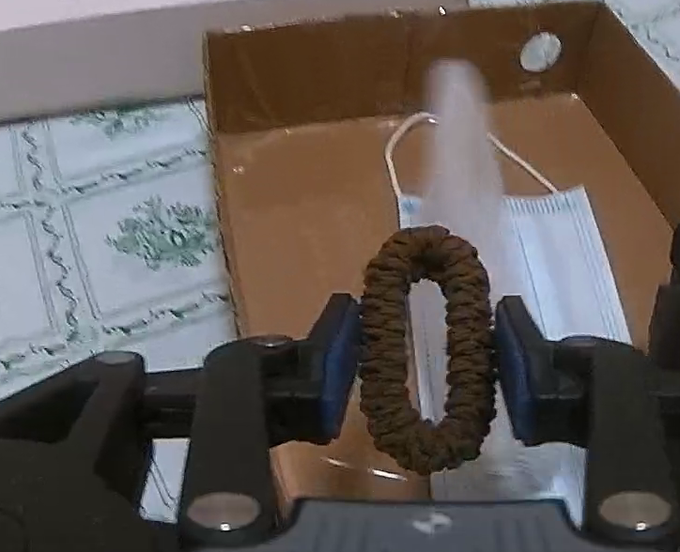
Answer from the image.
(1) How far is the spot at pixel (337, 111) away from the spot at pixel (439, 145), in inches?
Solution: 2.2 inches
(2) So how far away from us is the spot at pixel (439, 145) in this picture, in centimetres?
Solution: 34.7 centimetres
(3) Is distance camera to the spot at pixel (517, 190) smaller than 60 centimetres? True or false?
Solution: True
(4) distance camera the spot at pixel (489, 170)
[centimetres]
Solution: 33.8 centimetres
